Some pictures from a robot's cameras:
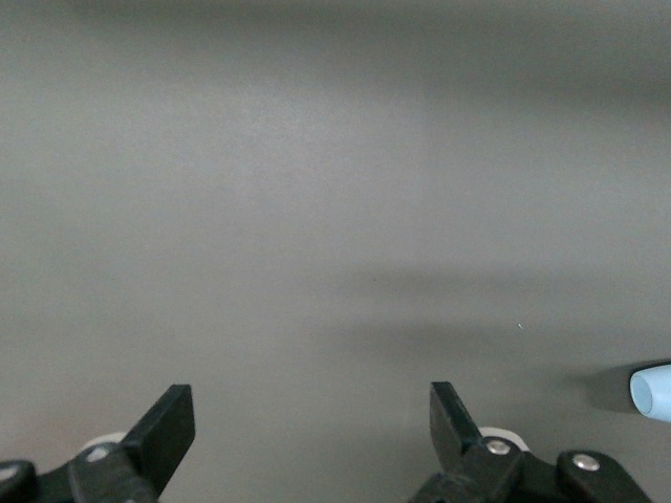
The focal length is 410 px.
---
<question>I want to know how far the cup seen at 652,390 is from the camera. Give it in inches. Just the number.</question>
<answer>18.5</answer>
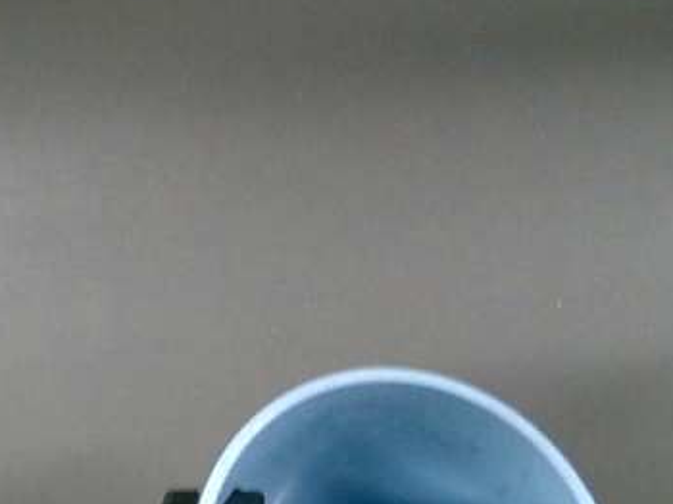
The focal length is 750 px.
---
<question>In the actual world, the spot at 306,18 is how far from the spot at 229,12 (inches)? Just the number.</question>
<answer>1.5</answer>
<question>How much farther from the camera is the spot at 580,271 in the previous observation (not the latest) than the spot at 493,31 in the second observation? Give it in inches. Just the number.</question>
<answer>4.0</answer>
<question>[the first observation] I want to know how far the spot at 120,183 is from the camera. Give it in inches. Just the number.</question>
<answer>19.4</answer>
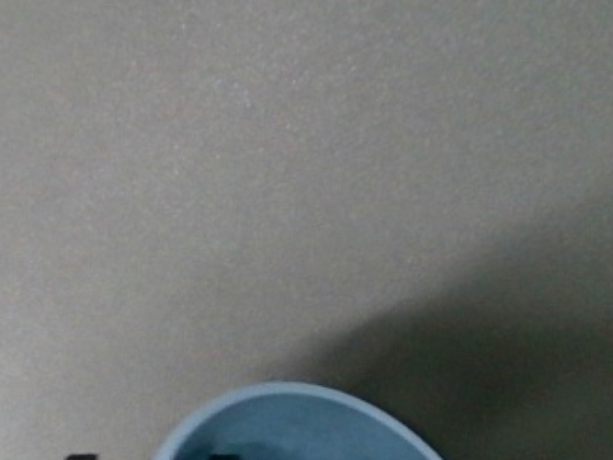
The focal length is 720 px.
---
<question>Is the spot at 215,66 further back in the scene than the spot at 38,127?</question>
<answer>no</answer>
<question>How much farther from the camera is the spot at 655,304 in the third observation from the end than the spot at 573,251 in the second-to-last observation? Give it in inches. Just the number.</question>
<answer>4.2</answer>
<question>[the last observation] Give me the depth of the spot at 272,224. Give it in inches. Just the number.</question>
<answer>6.7</answer>
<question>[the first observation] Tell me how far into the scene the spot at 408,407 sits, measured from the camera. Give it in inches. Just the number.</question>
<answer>20.9</answer>
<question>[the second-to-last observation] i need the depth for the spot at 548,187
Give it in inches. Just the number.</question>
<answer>15.4</answer>
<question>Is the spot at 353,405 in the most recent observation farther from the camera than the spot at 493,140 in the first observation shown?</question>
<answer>no</answer>
